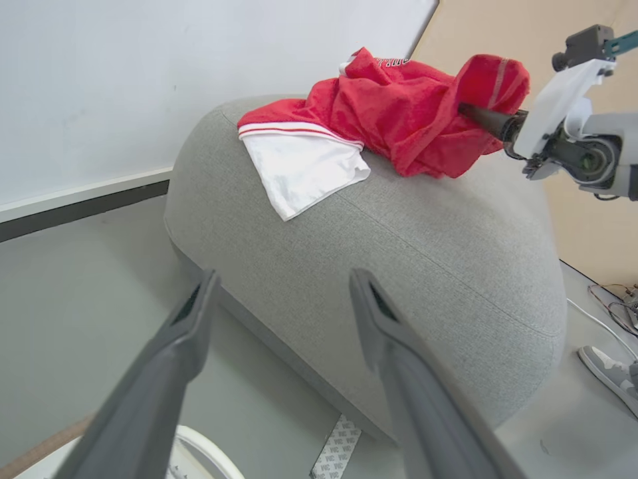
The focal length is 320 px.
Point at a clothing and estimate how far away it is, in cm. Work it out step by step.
Position in the image: (383, 108)
Edges: (249, 153), (528, 82)
Span in the image = √((528 − 249)² + (153 − 82)²) = 288 px
Actual span ≈ 30.8 cm
Depth = focal length × actual span ÷ span in the image = 320 × 30.8 ÷ 288 = 34.2 cm
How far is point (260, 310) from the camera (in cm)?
47.4
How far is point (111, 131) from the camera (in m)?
0.589
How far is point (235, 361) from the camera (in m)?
0.545
